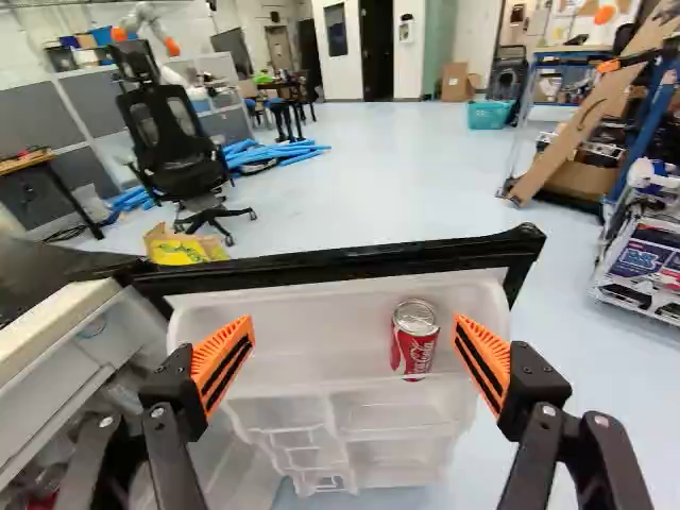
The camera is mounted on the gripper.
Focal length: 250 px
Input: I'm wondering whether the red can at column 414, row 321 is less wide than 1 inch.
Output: No
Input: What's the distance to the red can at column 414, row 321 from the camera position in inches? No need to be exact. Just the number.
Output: 11
